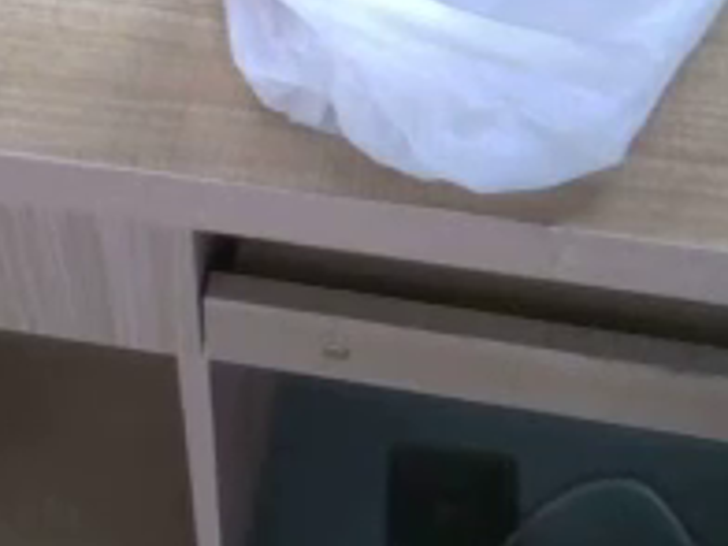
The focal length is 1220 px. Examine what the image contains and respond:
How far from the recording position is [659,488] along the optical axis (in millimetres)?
1062

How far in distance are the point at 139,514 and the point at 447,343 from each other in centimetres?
48.4

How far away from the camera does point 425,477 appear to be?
1.045m

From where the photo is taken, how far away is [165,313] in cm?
46.8

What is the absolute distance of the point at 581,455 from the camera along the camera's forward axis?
1.077 m

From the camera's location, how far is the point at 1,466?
88.5cm

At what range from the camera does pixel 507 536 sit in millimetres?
1021

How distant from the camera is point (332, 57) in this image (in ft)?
1.191

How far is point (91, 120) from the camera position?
38.1 centimetres

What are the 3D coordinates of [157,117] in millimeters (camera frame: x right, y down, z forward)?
(-68, -49, 385)

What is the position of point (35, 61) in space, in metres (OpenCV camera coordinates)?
(-0.110, -0.070, 0.393)

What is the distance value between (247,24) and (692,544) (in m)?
0.783

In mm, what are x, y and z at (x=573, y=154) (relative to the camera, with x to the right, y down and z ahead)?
(56, -33, 355)

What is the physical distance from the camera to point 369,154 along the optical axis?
366mm

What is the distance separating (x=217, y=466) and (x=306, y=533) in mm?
402
